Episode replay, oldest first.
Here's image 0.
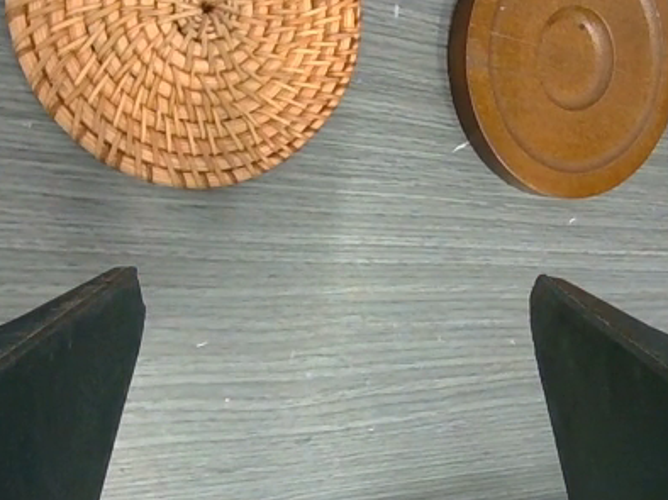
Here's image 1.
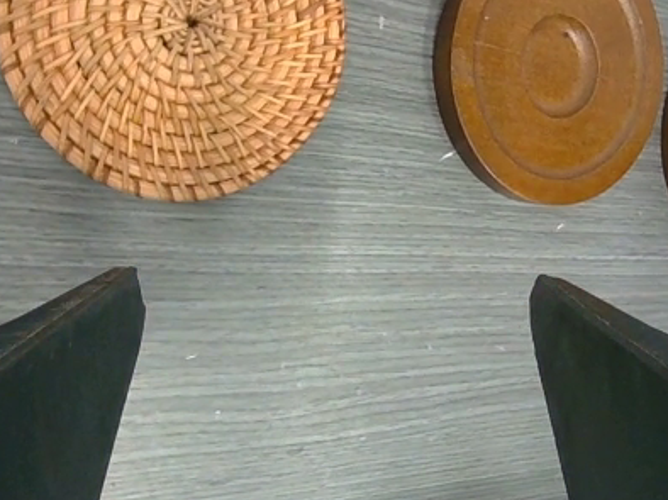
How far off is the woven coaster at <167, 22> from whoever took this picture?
Roughly 19.5 cm.
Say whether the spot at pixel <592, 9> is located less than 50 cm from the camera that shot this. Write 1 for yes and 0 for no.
1
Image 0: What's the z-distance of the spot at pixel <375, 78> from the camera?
I'd estimate 22.8 cm.
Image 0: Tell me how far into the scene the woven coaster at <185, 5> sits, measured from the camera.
Looks like 19.3 cm.
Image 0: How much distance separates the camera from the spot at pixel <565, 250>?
Somewhere near 27.6 cm.
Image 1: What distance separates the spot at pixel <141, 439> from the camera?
21.7 cm or so.
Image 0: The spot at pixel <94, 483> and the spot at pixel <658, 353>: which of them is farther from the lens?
The spot at pixel <94, 483>, it's more distant.
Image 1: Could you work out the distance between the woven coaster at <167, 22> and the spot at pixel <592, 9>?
~16.8 cm
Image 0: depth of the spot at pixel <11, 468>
Approximately 9.3 cm.
